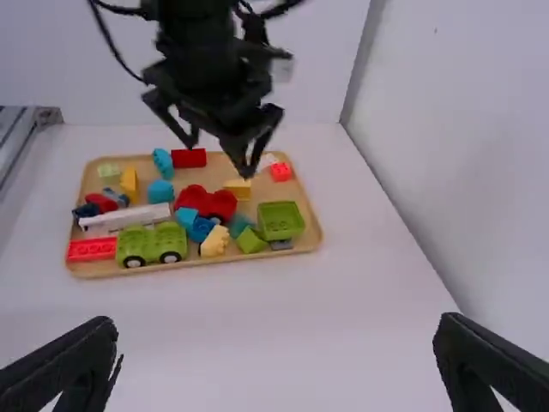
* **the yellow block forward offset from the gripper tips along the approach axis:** 34.6 centimeters
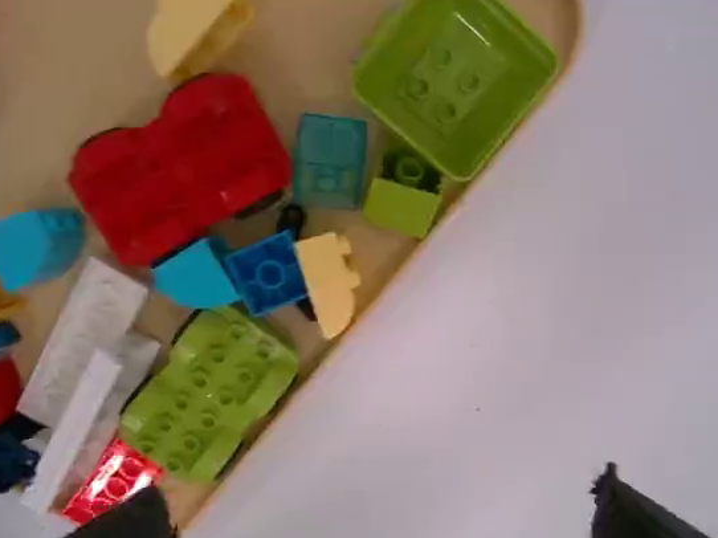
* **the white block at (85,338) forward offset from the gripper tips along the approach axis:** 16.2 centimeters
